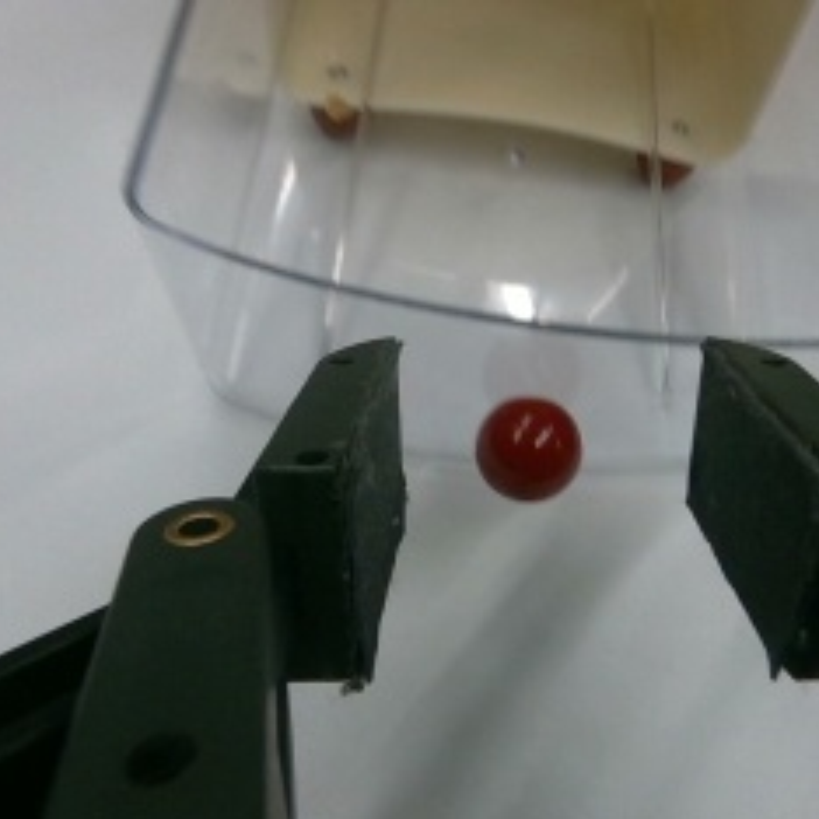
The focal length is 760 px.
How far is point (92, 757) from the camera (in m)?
0.050
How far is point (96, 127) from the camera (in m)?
0.188
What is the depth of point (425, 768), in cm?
11.8
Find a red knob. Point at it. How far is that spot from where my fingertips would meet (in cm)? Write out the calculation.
Where the fingertips would meet: pixel (565, 434), depth: about 11.2 cm
Red knob: pixel (530, 449), depth: about 10.3 cm
Forward = object depth - fingertip depth = 10.3 - 11.2 = -0.9 cm
Right of the fingertips: about -0.5 cm
Down from the fingertips: about 0.2 cm
Straight-line distance = sqrt(forward^2 + right^2 + down^2) = sqrt((-0.9)^2 + (-0.5)^2 + 0.2^2) = 1.0 cm
